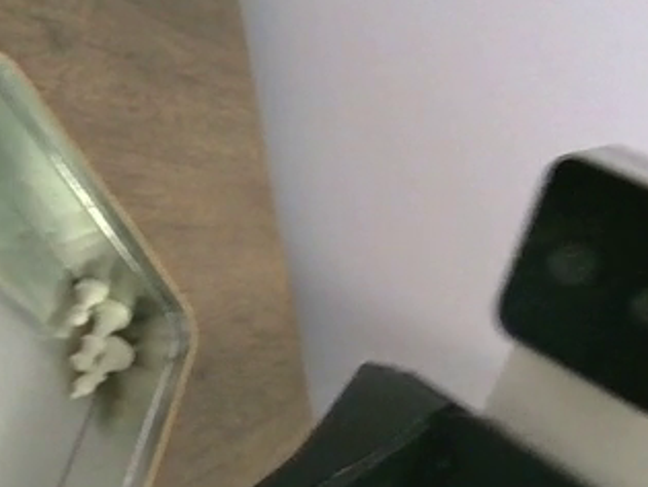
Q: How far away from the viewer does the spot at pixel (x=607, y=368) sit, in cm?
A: 15.6 cm
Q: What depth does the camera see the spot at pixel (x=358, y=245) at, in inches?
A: 28.0 in
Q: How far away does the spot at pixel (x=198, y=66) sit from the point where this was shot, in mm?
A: 591 mm
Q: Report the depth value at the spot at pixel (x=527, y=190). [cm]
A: 66.4 cm
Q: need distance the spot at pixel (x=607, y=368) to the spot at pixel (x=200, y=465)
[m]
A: 0.391 m
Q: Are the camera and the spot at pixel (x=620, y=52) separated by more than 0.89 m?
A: no
